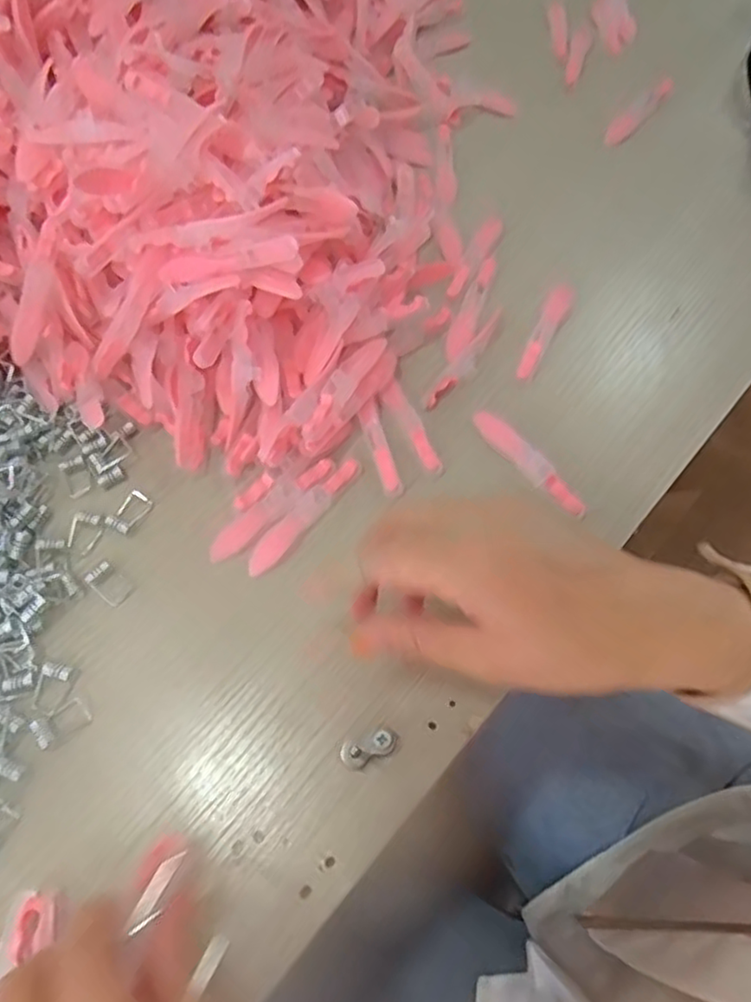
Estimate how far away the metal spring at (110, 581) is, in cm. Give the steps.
Edge pixels: (92, 568), (125, 601)
Real span ~ 2.3 cm
Span in pixels = sqrt((125 - 92)**2 + (601 - 568)**2) = 47 px
Focal length ~ 660 px
Depth = focal length * real span / span in pixels = 660 * 2.3 / 47 = 32.3 cm
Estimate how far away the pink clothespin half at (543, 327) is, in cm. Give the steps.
Edge pixels: (567, 286), (523, 381)
Real span ~ 6.1 cm
Span in pixels = sqrt((567 - 523)**2 + (381 - 286)**2) = 105 px
Depth = focal length * real span / span in pixels = 660 * 6.1 / 105 = 38.3 cm
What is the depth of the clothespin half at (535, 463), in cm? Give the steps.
Edge pixels: (475, 413), (584, 513)
Real span ~ 7.8 cm
Span in pixels = sqrt((584 - 475)**2 + (513 - 413)**2) = 148 px
Depth = focal length * real span / span in pixels = 660 * 7.8 / 148 = 34.8 cm
